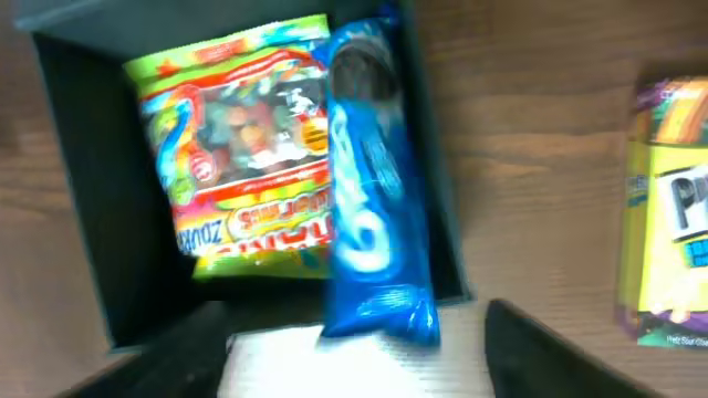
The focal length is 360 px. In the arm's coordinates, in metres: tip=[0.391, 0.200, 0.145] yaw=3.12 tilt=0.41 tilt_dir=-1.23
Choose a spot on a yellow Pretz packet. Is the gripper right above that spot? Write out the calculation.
Yellow Pretz packet: at (669, 221)
Where the gripper would land: (375, 263)
Error right in the image ~ 0.155 m
Error up in the image ~ 0.018 m
Image right, in the arm's axes = (cos(yaw), sin(yaw)) = (cos(3.12), sin(3.12)) = (-1.000, 0.022)
Image up, in the arm's axes = (-sin(yaw), cos(yaw)) = (-0.022, -1.000)
Move = error right * image right + error up * image up = 0.155 * (-1.000, 0.022) + 0.018 * (-0.022, -1.000) = (-0.155, -0.015) m
Target = tip + move = (0.391, 0.200) + (-0.155, -0.015) = (0.236, 0.185) m
Length of the move = sqrt((-0.155)**2 + (-0.015)**2) = 0.156 m
Lined up (within 0.02 m)? 0.156 >= 0.02, so no
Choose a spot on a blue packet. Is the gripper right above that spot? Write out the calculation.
Blue packet: at (371, 189)
Where the gripper would land: (375, 263)
Error right in the image ~ -0.003 m
Error up in the image ~ 0.035 m
Image right, in the arm's axes = (cos(yaw), sin(yaw)) = (cos(3.12), sin(3.12)) = (-1.000, 0.022)
Image up, in the arm's axes = (-sin(yaw), cos(yaw)) = (-0.022, -1.000)
Move = error right * image right + error up * image up = -0.003 * (-1.000, 0.022) + 0.035 * (-0.022, -1.000) = (0.002, -0.035) m
Target = tip + move = (0.391, 0.200) + (0.002, -0.035) = (0.393, 0.165) m
Length of the move = sqrt(0.002**2 + (-0.035)**2) = 0.035 m
Lined up (within 0.02 m)? 0.035 >= 0.02, so no
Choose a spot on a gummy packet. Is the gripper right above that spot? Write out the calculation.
Gummy packet: at (245, 144)
Where the gripper would land: (375, 263)
Error right in the image ~ -0.087 m
Error up in the image ~ 0.061 m
Image right, in the arm's axes = (cos(yaw), sin(yaw)) = (cos(3.12), sin(3.12)) = (-1.000, 0.022)
Image up, in the arm's axes = (-sin(yaw), cos(yaw)) = (-0.022, -1.000)
Move = error right * image right + error up * image up = -0.087 * (-1.000, 0.022) + 0.061 * (-0.022, -1.000) = (0.086, -0.063) m
Target = tip + move = (0.391, 0.200) + (0.086, -0.063) = (0.477, 0.137) m
Length of the move = sqrt(0.086**2 + (-0.063)**2) = 0.107 m
Lined up (within 0.02 m)? 0.107 >= 0.02, so no
